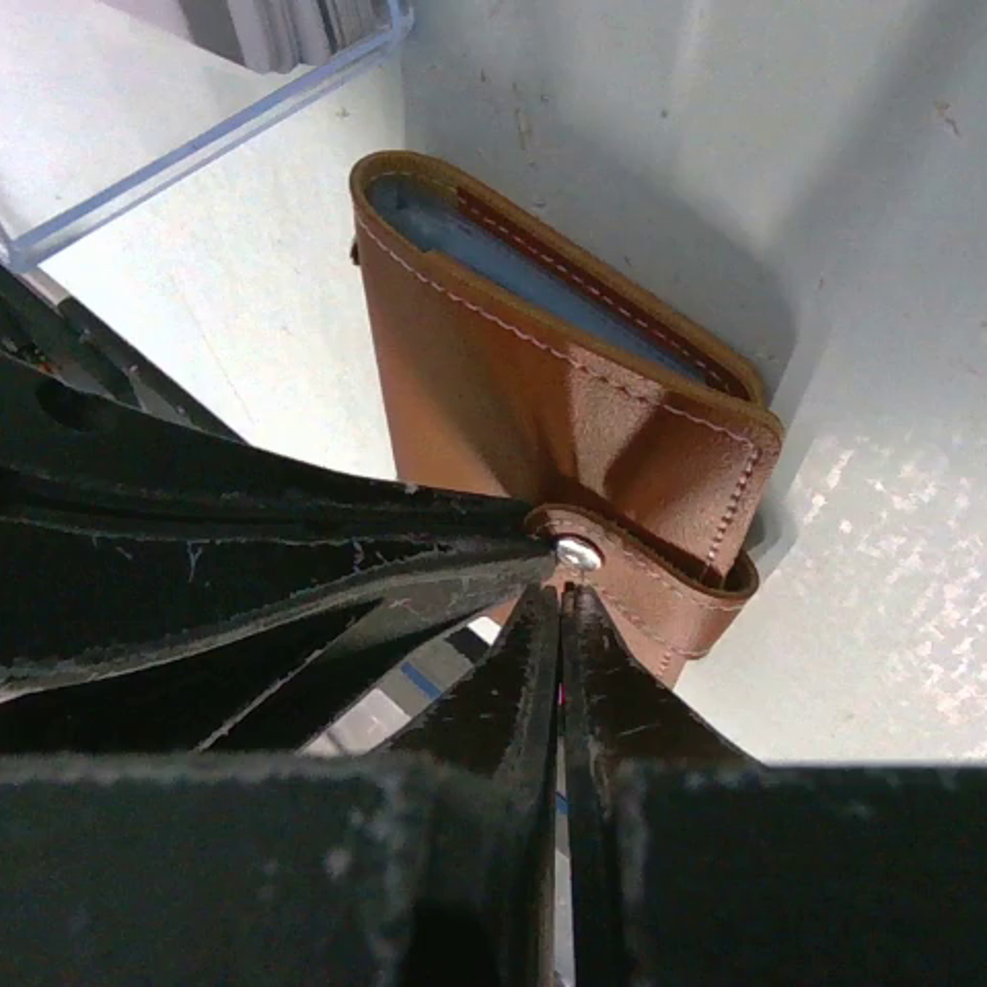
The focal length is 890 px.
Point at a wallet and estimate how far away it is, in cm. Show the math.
Position in the image: (572, 401)
Opposite edges: (356, 252), (742, 550)
Span in pixels = √((742 - 356)² + (550 - 252)²) = 488 px
Physical span ≈ 7.6 cm
Distance from the camera = focal length × physical span / span in pixels = 890 × 7.6 / 488 = 13.9 cm
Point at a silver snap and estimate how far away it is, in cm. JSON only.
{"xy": [578, 554], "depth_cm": 15.3}
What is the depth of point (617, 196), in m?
0.12
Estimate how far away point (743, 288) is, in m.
0.12
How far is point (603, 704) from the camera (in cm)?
9.2
